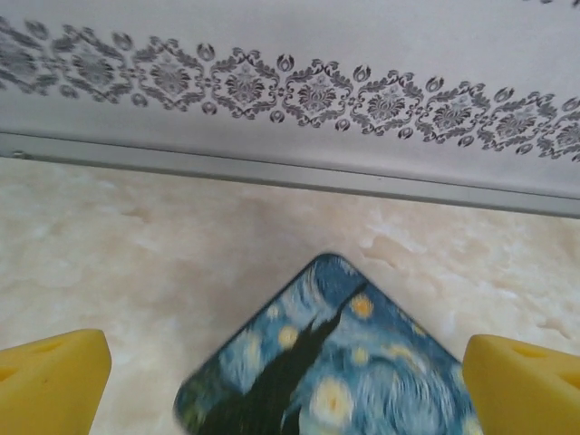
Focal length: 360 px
Whether the metal frame rail at (272, 173) is to the gripper's right. Write 1 for yes and 0 for no. -> 0
Along the approach direction, how far is the metal frame rail at (272, 173) past the fingertips? -> 10.3 inches
